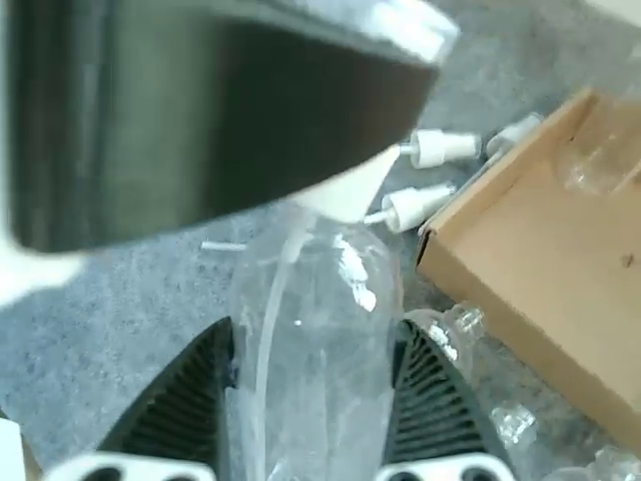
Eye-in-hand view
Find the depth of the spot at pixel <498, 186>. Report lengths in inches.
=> 10.5 inches
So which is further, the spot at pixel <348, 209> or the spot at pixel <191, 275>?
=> the spot at pixel <191, 275>
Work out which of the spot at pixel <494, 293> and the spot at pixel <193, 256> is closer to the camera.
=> the spot at pixel <494, 293>
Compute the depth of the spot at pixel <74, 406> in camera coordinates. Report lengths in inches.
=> 8.7 inches
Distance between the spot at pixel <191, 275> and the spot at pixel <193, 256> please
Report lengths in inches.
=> 0.5 inches
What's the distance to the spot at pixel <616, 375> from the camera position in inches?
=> 8.9 inches
